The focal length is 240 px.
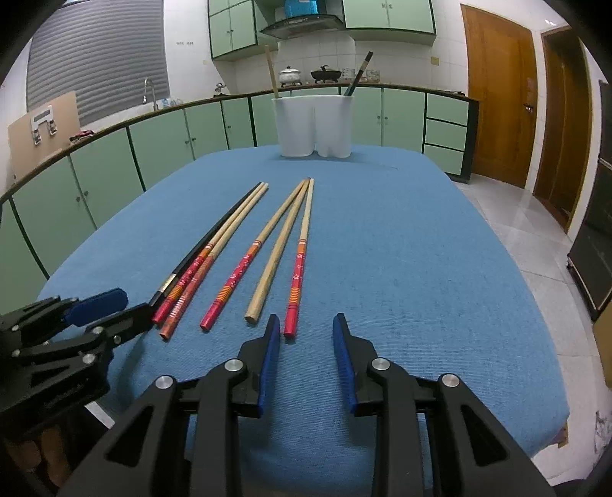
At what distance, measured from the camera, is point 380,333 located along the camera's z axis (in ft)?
0.42

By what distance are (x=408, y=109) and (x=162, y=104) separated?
2187 mm

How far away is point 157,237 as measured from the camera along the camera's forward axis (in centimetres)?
23.6

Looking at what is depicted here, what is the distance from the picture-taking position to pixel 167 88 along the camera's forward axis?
150.0 centimetres

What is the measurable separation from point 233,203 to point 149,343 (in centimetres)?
20.0

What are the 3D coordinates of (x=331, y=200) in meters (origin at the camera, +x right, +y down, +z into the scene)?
(0.029, -0.069, 0.265)

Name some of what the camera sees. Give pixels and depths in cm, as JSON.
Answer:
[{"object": "plain bamboo chopstick", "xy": [277, 254], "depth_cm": 18.6}]

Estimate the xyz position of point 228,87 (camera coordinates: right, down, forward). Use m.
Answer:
(-0.949, -2.119, 2.197)

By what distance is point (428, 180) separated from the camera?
1.031 feet

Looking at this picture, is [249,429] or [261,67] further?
[261,67]

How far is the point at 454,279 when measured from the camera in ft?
0.50

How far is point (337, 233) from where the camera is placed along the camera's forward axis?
209 millimetres

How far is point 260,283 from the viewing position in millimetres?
161

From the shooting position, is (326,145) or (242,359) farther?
(326,145)

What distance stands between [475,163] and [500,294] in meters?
2.65

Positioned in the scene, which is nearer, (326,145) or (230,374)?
(230,374)

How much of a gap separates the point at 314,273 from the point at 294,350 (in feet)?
0.21

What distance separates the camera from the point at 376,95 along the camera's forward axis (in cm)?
152.4
